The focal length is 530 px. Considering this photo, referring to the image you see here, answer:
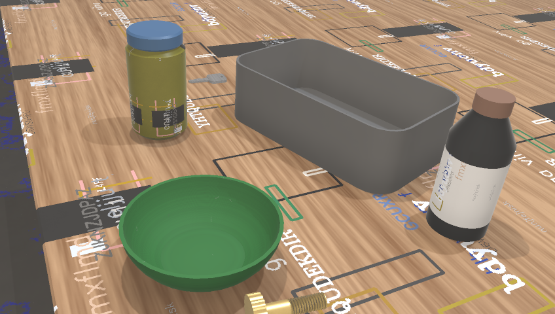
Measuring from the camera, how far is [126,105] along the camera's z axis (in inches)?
24.85

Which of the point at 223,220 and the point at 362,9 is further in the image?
the point at 362,9

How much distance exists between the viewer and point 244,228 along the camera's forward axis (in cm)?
43.6

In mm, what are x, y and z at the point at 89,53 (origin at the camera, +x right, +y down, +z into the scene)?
(-272, -149, 761)

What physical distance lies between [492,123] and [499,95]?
2.4 cm

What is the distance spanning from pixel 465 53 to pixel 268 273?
0.623m

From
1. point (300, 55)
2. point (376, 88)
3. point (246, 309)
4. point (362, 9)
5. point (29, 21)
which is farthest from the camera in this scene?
point (362, 9)

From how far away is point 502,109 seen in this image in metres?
0.403

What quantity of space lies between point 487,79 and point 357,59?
0.261 m

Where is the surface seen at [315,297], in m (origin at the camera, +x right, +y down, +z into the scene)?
(0.026, 0.097, 0.364)

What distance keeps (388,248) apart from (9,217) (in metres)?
1.512

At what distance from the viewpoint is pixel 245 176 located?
1.706ft

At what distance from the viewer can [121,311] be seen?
366 millimetres

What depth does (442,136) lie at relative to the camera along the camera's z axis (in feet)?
1.779

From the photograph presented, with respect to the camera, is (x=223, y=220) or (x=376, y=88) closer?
(x=223, y=220)

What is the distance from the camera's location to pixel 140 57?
0.513 m

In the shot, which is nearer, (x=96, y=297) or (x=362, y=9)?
(x=96, y=297)

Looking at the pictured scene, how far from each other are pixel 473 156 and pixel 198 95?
0.368 m

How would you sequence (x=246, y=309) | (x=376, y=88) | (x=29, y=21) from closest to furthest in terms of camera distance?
(x=246, y=309) → (x=376, y=88) → (x=29, y=21)

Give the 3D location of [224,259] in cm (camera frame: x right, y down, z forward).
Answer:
(-4.1, 8.0, 41.2)

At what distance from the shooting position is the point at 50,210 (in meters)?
0.454

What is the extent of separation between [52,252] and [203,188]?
5.05 inches

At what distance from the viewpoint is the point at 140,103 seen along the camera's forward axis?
541 mm
